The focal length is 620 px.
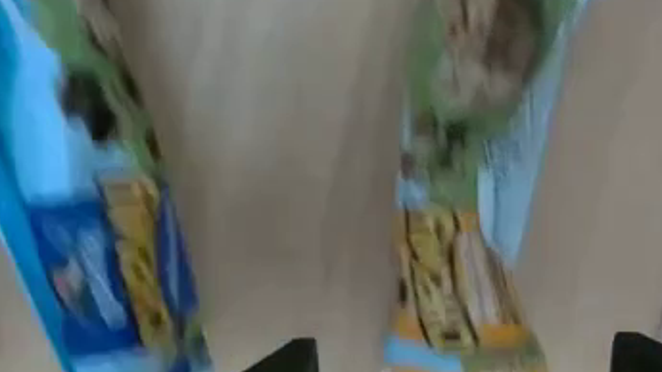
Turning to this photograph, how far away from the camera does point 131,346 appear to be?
12.1 cm

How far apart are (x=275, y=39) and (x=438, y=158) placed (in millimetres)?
45

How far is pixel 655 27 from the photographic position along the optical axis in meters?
0.14

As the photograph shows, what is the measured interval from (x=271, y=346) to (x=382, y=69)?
0.07m

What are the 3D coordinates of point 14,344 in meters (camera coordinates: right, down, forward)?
(-0.072, 0.037, 0.148)

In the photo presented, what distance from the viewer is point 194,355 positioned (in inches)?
5.36

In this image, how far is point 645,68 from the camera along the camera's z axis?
145 mm

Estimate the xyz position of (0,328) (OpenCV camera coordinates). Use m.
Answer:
(-0.075, 0.033, 0.148)

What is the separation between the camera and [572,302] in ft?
0.50

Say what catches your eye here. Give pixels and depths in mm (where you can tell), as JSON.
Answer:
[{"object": "multicoloured bar", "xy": [469, 259]}, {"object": "blue bar", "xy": [73, 223], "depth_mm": 116}]

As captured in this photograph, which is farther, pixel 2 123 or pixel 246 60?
pixel 246 60

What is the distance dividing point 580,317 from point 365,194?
65mm

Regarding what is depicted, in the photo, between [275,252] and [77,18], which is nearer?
[77,18]

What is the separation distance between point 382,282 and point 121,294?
60mm

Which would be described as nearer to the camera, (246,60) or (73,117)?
(73,117)

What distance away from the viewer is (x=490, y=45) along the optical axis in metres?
0.12

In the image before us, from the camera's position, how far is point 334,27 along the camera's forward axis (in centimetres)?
14.2

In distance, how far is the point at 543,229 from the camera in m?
0.15
